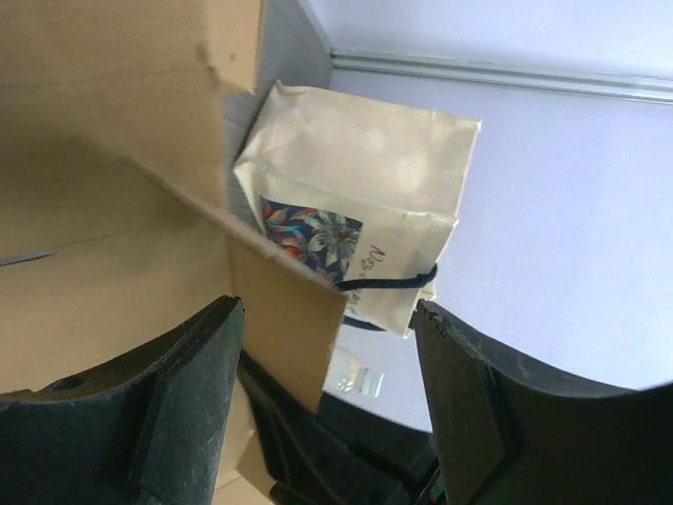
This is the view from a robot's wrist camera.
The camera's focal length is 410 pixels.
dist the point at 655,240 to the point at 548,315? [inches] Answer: 8.2 inches.
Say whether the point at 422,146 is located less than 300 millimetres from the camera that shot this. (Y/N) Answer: N.
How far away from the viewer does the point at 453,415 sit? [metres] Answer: 0.101 metres.
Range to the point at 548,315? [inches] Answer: 28.3 inches.
